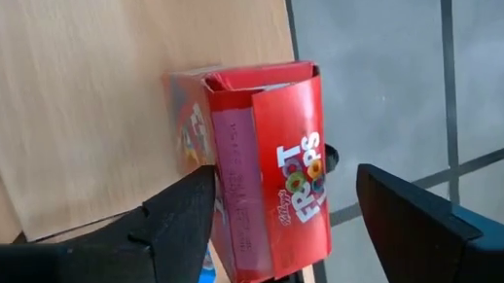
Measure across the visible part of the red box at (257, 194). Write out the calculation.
Actual span ≈ 7.0 cm
Endpoints: (240, 68), (269, 277)
Span in the image = √((269 − 240)² + (277 − 68)²) = 211 px
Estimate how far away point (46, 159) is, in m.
0.19
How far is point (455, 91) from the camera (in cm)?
167.5
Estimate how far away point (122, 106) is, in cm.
19.8
